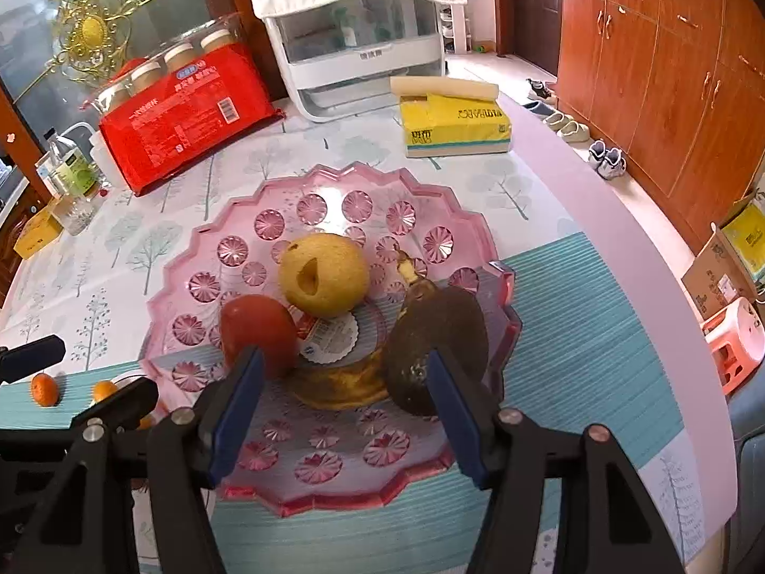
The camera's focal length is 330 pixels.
Measured from the camera, the red apple at [251, 318] is 213 mm away.
The true width of the yellow pear at [322, 268] is 68 mm.
From the lens, the dark avocado at [449, 316] is about 162 mm away.
Of the two, the yellow pear at [322, 268] and the white appliance at [324, 37], the one nearest the camera is the yellow pear.
